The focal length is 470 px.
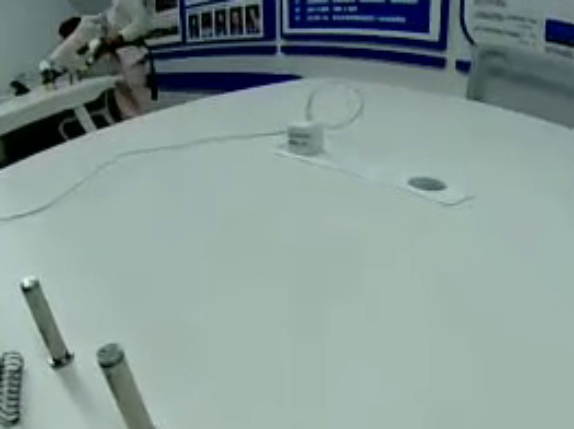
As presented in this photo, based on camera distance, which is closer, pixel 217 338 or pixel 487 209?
pixel 217 338

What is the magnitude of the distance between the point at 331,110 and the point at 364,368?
2.194 ft

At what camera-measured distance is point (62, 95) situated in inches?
80.24

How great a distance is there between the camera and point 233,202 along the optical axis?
1.475 feet

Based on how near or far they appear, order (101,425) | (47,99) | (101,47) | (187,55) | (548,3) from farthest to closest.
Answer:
(187,55), (101,47), (47,99), (548,3), (101,425)

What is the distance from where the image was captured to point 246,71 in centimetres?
340.0

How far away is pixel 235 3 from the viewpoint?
3.22 meters

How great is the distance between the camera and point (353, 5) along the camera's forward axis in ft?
8.21

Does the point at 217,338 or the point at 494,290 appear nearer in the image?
the point at 217,338

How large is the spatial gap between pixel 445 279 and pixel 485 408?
0.398 feet

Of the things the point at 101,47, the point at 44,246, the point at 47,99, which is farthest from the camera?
the point at 101,47

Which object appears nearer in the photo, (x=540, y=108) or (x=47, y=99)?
(x=540, y=108)

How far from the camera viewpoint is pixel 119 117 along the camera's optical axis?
8.591 feet

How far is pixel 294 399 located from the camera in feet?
0.70

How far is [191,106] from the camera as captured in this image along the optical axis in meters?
0.98

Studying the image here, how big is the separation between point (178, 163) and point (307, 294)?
35.6 cm

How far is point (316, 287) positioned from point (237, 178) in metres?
0.24

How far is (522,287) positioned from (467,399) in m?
0.13

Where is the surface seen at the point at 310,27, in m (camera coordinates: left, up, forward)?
(-0.115, 1.223, 2.808)

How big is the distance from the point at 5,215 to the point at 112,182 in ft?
0.49

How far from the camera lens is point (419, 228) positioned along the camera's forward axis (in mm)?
381

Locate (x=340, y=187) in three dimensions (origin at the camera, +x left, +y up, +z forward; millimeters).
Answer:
(-54, 29, 475)

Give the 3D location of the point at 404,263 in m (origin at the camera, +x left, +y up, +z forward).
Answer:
(-0.085, -0.035, 0.329)
